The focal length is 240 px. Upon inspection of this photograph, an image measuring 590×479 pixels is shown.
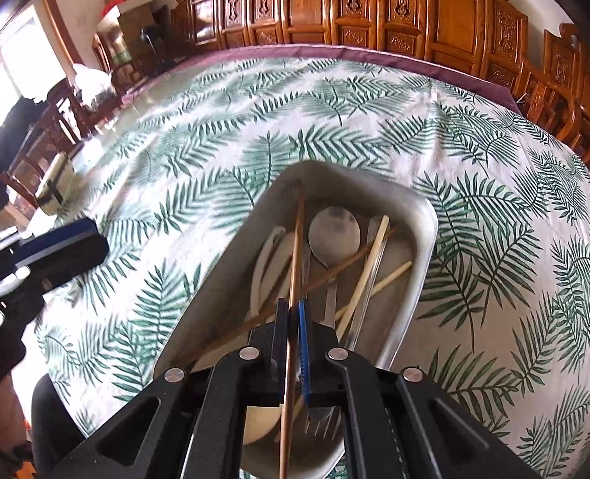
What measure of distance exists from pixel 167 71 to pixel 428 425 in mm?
1761

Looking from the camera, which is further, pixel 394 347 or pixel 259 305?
pixel 259 305

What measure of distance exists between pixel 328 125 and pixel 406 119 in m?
0.119

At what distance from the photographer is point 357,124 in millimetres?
289

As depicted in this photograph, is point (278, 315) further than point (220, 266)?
No

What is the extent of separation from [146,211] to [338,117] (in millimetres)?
287

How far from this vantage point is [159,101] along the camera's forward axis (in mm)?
480

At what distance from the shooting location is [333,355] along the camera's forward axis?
0.077m

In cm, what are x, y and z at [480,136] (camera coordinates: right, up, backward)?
(28.5, 16.2, -26.2)

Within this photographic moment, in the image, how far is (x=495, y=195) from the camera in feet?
0.681

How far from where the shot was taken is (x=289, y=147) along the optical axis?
27.9 cm

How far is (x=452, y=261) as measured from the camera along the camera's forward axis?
18.0cm

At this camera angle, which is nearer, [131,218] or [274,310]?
[274,310]

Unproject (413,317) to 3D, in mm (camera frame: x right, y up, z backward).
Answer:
(92, -60, -163)

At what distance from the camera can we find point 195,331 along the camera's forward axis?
0.468ft

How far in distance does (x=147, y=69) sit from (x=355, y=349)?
71.61 inches

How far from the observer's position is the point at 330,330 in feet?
0.319
